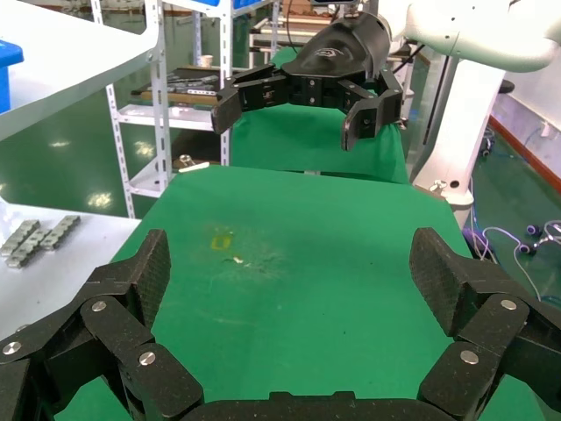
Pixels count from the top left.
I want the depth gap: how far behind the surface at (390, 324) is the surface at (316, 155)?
2.5 feet.
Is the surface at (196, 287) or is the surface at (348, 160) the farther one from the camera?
The surface at (348, 160).
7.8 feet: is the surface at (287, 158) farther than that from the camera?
No.
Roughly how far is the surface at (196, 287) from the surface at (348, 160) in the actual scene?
2.9 feet.
